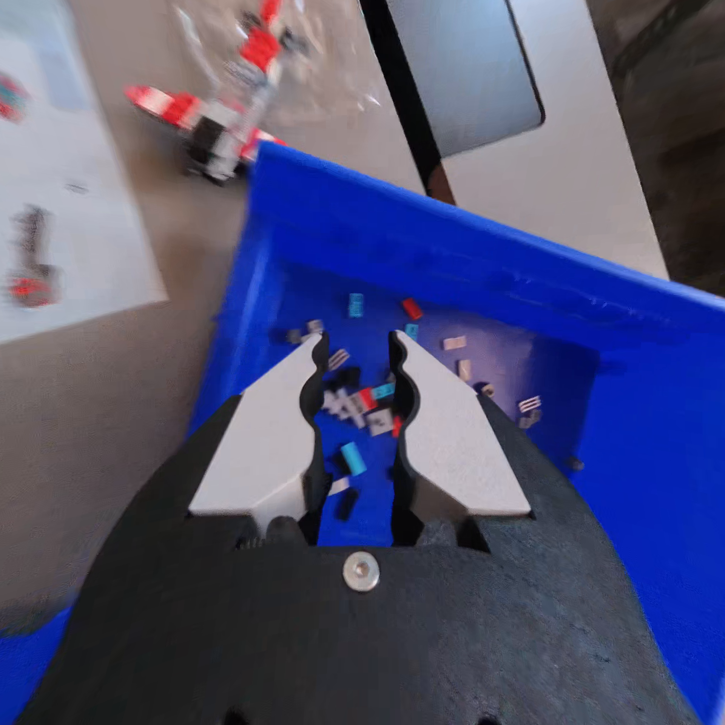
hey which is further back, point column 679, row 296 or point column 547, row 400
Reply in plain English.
Checking point column 679, row 296 against point column 547, row 400, the farther from the camera turns out to be point column 547, row 400.
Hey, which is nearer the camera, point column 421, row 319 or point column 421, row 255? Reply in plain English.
Point column 421, row 319 and point column 421, row 255 differ in depth, and the closer of them is point column 421, row 255.
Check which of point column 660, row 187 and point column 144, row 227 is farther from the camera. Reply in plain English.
Of point column 660, row 187 and point column 144, row 227, the one sitting further away is point column 660, row 187.
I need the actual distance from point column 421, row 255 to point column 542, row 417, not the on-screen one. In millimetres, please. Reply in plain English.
The straight-line distance between point column 421, row 255 and point column 542, row 417 is 171 mm.
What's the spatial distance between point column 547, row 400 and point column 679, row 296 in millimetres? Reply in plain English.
Between point column 547, row 400 and point column 679, row 296, the distance is 117 mm.
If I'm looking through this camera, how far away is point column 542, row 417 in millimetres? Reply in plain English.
In this image, the depth of point column 542, row 417 is roughly 243 mm.
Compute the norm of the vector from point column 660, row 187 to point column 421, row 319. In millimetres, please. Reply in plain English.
The direct distance between point column 660, row 187 and point column 421, row 319 works out to 1511 mm.
